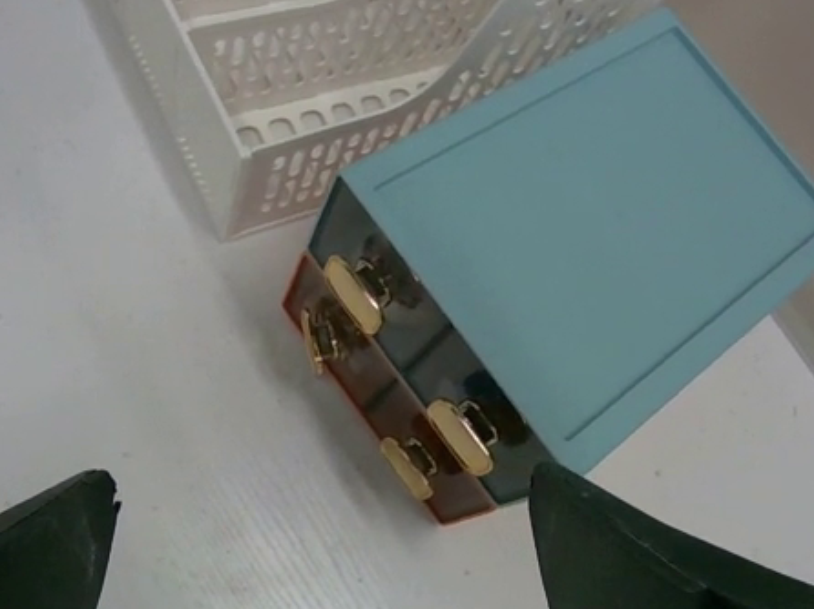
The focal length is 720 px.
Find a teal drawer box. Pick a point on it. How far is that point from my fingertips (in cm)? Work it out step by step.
Where the fingertips would meet: pixel (321, 485), depth ~ 14.9 cm
Teal drawer box: pixel (532, 268), depth ~ 31.4 cm
Forward = object depth - fingertip depth = 31.4 - 14.9 = 16.5 cm
Right of the fingertips ~ 8.6 cm
Down from the fingertips ~ -7.3 cm
Total distance = sqrt(forward**2 + right**2 + down**2) = sqrt(16.5**2 + 8.6**2 + (-7.3)**2) = 20.0 cm
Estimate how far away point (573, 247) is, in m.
0.324
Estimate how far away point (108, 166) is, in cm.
43.7
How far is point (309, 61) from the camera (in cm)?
47.4
